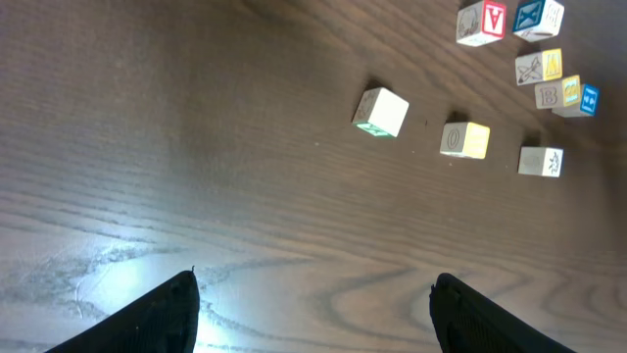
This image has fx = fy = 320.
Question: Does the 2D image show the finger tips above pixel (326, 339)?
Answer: yes

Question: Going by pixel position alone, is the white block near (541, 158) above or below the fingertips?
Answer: above

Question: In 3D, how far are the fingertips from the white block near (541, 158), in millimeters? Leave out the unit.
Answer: 351

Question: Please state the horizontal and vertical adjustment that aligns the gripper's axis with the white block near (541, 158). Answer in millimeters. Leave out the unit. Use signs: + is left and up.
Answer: (-244, -60)

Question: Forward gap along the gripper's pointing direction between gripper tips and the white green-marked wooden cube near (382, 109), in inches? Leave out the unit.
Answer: 7.1

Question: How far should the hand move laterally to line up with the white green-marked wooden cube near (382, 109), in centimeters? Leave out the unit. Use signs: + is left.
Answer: -5.3

